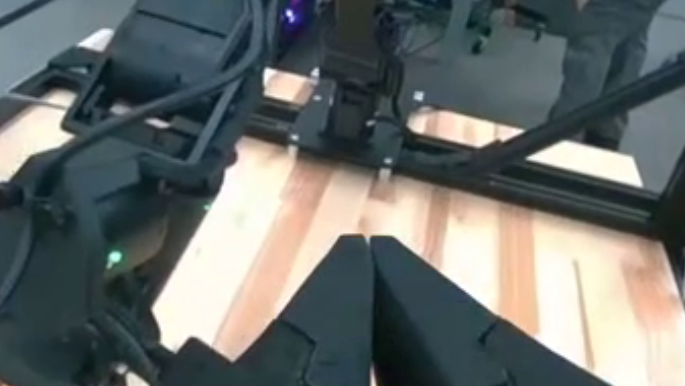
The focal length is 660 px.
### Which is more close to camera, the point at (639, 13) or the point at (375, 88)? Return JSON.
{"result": "point at (375, 88)"}

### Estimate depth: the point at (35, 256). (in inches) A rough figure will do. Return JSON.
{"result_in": 11}

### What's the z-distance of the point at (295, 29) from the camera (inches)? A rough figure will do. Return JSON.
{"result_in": 105}

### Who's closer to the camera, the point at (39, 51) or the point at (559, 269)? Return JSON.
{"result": "point at (559, 269)"}

